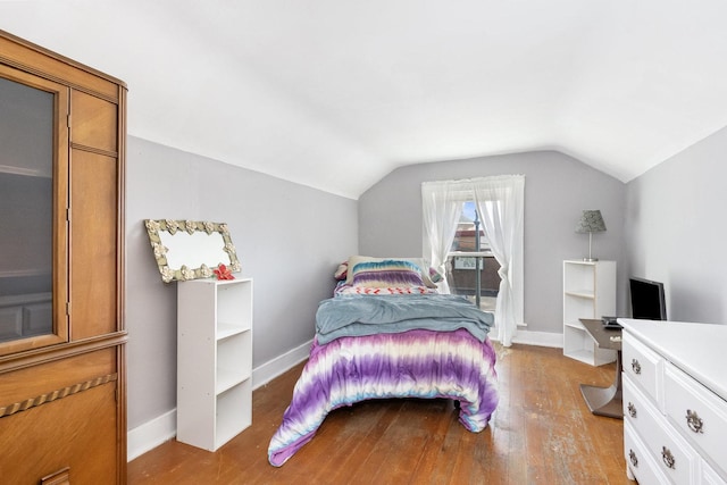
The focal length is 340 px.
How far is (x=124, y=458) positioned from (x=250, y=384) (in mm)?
992

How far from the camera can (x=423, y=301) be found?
2.66 metres

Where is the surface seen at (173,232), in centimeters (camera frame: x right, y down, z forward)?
(-121, -7, 219)

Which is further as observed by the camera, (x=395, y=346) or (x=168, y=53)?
(x=395, y=346)

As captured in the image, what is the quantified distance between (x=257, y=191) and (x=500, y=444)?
2612mm

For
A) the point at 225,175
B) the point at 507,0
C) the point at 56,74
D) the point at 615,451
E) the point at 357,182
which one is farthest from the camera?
the point at 357,182

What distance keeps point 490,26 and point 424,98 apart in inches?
34.3

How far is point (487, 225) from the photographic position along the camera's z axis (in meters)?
4.31

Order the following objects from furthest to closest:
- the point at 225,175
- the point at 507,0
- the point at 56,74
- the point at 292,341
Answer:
1. the point at 292,341
2. the point at 225,175
3. the point at 507,0
4. the point at 56,74

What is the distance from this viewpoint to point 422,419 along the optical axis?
2426 mm

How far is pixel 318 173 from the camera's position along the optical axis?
3.75 metres

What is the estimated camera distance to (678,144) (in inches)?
93.4

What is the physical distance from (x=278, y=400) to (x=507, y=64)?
114 inches

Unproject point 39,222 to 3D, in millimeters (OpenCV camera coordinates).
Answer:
(-1088, -69, 1149)

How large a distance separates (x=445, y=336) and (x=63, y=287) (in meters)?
2.04

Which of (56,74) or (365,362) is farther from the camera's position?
(365,362)

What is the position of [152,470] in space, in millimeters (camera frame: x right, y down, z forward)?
(-1151, 1247, 1872)

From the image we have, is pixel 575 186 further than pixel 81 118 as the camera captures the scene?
Yes

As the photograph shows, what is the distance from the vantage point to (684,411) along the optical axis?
1189 millimetres

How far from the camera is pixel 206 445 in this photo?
2064 mm

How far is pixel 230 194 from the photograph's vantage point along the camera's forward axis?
2711mm

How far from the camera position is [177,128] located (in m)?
2.17

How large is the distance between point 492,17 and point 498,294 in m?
3.36
